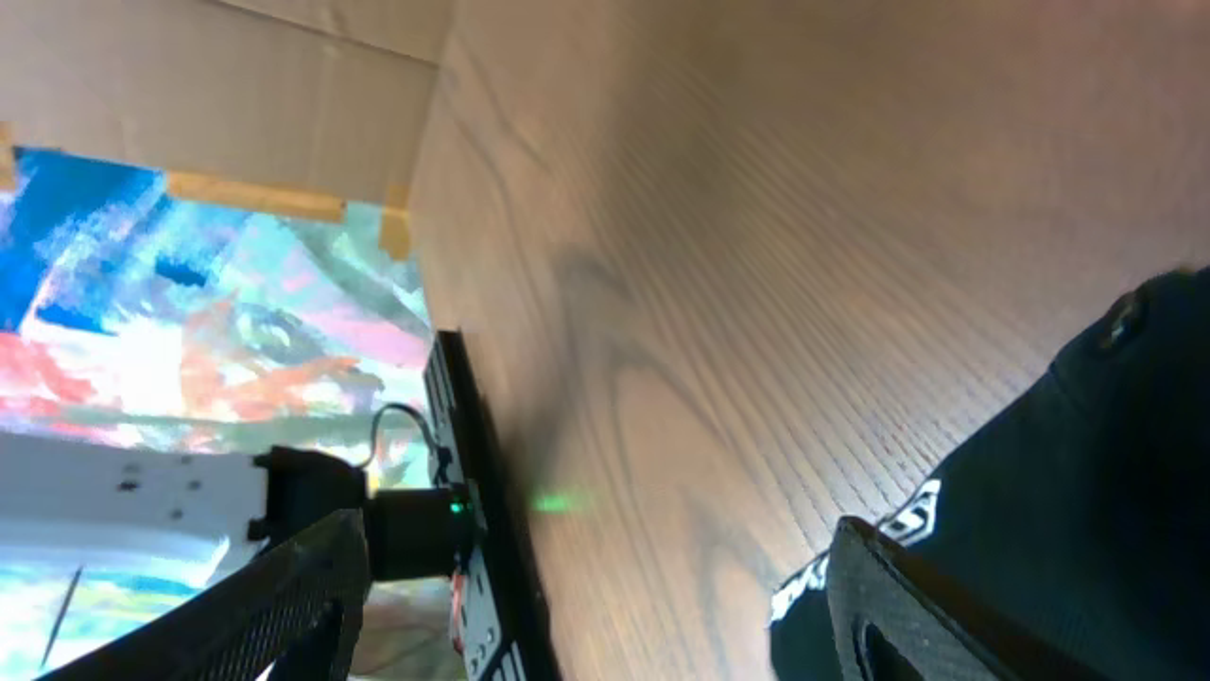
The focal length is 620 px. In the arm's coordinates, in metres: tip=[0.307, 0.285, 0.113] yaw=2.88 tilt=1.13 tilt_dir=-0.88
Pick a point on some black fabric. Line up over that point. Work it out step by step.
Black fabric: at (1069, 538)
Where the gripper would land: (941, 516)
Offset right in the image ≈ 0.027 m
Offset up in the image ≈ 0.000 m
Image right, in the arm's axes = (cos(yaw), sin(yaw)) = (cos(2.88), sin(2.88)) = (-0.966, 0.259)
Image up, in the arm's axes = (-sin(yaw), cos(yaw)) = (-0.259, -0.966)
Move = offset right × image right + offset up × image up = 0.027 × (-0.966, 0.259) + 0.000 × (-0.259, -0.966) = (-0.026, 0.007) m
Target = tip + move = (0.307, 0.285) + (-0.026, 0.007) = (0.281, 0.292) m
Distance to move = √((-0.026)² + 0.007²) = 0.027 m
Already lined up (within 0.02 m)? 0.027 ≥ 0.02, so no
